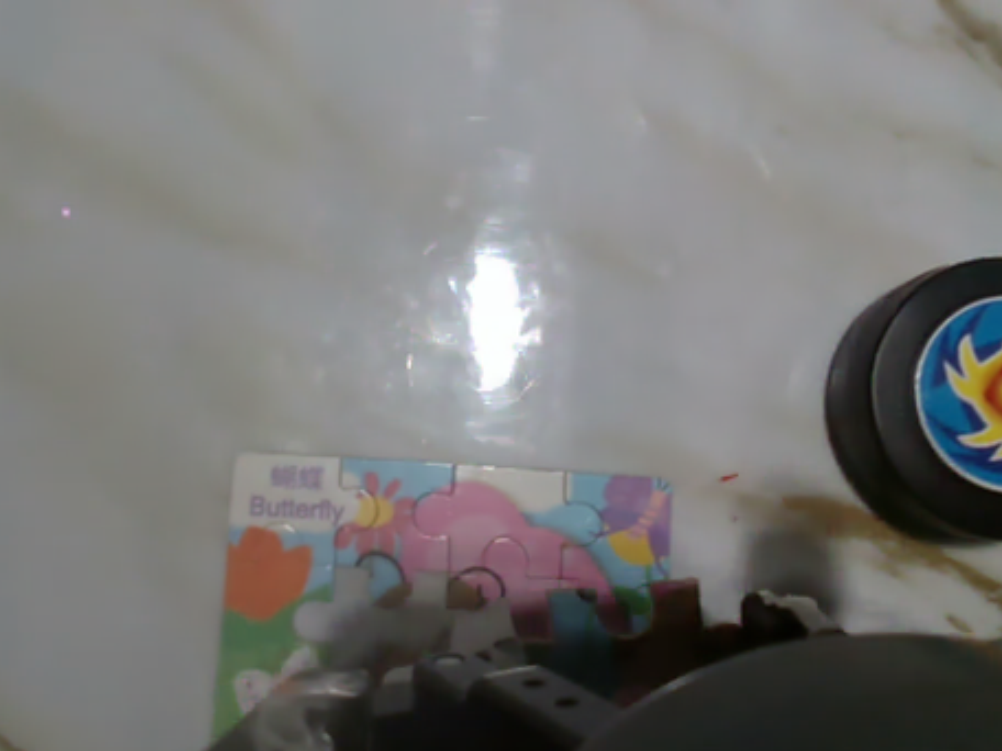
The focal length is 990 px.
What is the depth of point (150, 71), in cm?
28.0
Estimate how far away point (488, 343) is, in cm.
27.8
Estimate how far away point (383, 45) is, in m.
0.28
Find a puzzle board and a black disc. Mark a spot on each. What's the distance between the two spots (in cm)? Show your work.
Puzzle board: pixel (348, 525), depth ≈ 27.2 cm
Black disc: pixel (983, 407), depth ≈ 25.0 cm
Difference across the image ≈ 16.5 cm
Depth difference = 27.2 − 25.0 = 2.2 cm
Total distance = √(difference across the image² + depth difference²) = √(16.5² + 2.2²) = 16.6 cm
